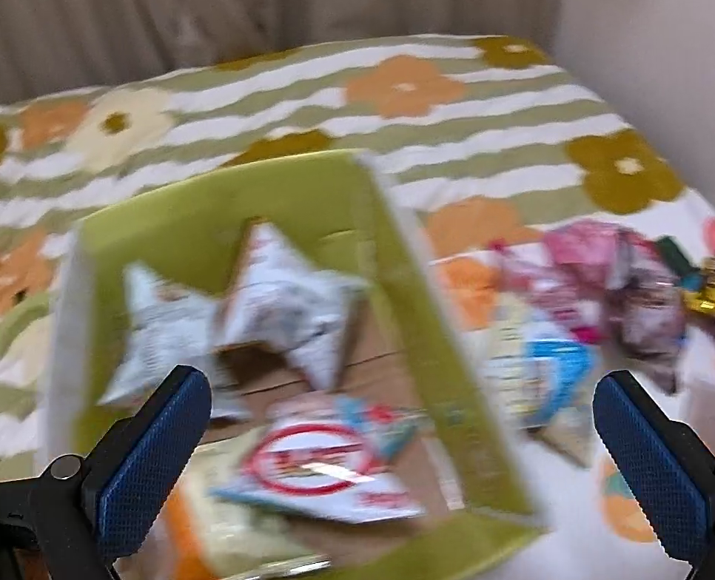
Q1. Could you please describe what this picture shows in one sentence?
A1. An open box with a yellow-green inside holds several small packets on a flower-patterned, striped cloth, with more packets lying to its right and two gripper fingers in the foreground.

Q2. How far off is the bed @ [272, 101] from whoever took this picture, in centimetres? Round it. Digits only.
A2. 85

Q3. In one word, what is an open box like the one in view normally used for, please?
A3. Storage

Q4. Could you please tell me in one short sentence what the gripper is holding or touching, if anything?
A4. The gripper's fingers are open and it isn't holding anything.

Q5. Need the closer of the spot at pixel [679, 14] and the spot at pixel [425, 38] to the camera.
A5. spot at pixel [679, 14]

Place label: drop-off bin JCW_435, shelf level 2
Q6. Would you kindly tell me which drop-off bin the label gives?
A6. Bin JCW_435

